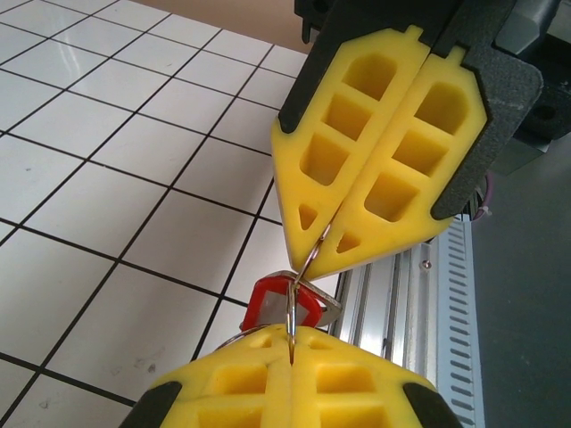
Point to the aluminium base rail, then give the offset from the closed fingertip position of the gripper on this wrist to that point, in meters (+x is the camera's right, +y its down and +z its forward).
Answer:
(393,293), offset (0.106, 0.042, 0.253)

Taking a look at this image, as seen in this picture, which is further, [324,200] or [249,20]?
[249,20]

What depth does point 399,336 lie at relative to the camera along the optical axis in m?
0.32

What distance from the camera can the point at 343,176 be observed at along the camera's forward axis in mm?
87

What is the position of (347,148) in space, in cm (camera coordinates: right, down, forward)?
(1.6, -1.7, 8.7)

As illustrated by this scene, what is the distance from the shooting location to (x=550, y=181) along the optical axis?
1.659 ft

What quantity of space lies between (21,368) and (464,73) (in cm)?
32.1

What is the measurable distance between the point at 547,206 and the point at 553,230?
4.5cm

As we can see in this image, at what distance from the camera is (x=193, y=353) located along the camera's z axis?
10.99 inches

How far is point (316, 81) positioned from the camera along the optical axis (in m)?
0.09

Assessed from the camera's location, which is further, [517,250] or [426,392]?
[517,250]

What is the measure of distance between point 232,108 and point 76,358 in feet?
1.17

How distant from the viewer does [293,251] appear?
91mm

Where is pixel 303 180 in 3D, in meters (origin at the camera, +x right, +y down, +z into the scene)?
(0.005, -0.009, 0.089)

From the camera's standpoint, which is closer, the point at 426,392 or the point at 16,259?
the point at 426,392

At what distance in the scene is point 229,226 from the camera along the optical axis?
1.194ft

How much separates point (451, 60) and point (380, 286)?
0.958 ft

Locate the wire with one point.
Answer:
(312, 258)

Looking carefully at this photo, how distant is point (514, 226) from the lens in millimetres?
433
